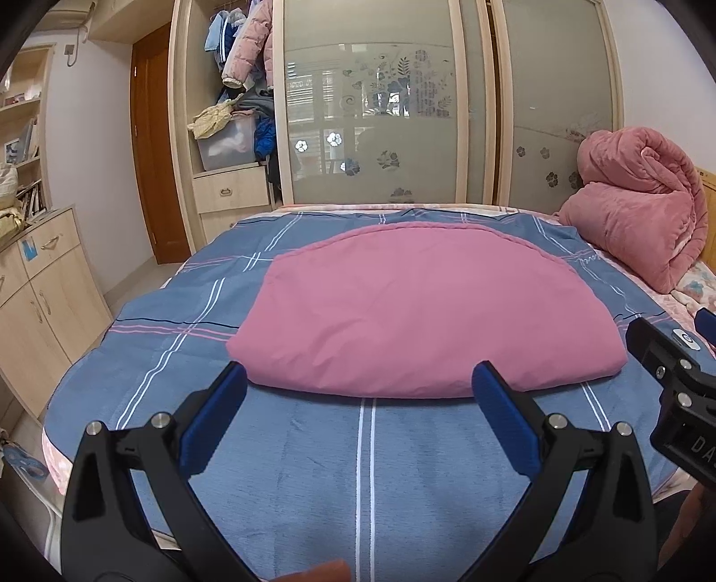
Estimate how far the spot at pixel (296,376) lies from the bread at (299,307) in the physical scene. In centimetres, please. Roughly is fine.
not in frame
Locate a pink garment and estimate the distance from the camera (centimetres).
(416,309), 32 cm
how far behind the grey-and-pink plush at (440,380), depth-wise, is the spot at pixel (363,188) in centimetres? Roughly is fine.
not visible
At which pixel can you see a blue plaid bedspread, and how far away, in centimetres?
(313,470), 22 cm
